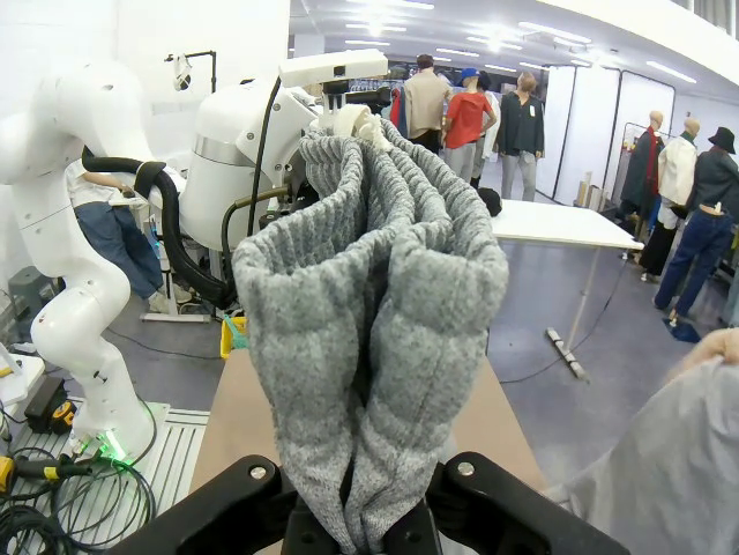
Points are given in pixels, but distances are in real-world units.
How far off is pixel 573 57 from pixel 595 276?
12.667ft

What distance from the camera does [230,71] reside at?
11.053ft

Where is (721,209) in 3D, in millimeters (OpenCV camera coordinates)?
(2643, -594, 2304)

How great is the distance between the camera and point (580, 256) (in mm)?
3844

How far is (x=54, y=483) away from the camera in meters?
0.621

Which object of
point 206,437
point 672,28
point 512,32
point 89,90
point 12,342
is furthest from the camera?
point 512,32

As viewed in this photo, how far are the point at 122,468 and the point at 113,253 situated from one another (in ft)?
6.038

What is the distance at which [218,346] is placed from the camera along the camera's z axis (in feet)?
7.580

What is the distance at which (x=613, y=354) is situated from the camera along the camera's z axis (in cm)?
236.9

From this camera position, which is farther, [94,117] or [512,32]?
[512,32]

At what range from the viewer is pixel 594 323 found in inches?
105.95

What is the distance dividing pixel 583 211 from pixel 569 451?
1.379m

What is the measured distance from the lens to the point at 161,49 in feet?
10.119

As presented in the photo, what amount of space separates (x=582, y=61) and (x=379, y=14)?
120.95 inches

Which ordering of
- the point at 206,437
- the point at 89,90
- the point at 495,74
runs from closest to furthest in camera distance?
1. the point at 89,90
2. the point at 206,437
3. the point at 495,74

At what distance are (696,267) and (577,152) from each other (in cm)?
326.0

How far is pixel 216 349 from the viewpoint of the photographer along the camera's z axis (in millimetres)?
2281

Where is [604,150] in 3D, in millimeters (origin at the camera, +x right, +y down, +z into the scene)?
(3095, -1816, 4711)

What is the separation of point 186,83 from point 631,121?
16.802ft

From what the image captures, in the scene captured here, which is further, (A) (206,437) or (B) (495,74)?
(B) (495,74)

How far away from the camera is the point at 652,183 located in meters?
3.284

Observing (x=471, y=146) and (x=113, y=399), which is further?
(x=471, y=146)

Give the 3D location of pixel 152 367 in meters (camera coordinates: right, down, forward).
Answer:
(-1.200, 0.432, 2.083)
